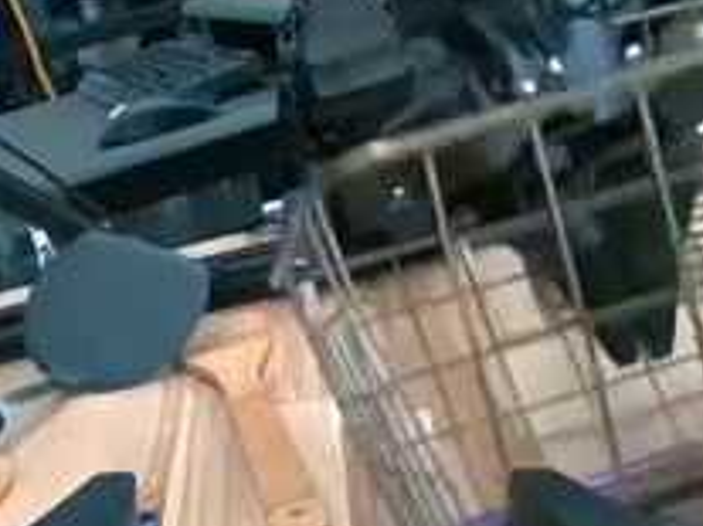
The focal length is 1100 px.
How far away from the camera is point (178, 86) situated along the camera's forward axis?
1.217 metres

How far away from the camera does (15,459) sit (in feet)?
1.957

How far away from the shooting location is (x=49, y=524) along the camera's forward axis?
8.9 centimetres

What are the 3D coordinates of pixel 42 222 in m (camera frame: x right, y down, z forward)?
(-0.213, -0.028, 0.740)

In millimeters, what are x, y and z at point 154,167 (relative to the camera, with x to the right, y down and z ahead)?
(-197, -94, 1082)

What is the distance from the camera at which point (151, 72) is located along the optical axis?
4.451 ft

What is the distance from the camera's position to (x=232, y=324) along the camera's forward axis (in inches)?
28.37

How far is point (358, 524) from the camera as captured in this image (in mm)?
462

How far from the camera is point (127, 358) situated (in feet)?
2.207

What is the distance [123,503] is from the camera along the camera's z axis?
0.095m

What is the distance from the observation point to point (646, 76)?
14.68 inches

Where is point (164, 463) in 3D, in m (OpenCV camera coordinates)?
(-0.096, 0.103, 0.553)

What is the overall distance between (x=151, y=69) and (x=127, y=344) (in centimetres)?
76.8
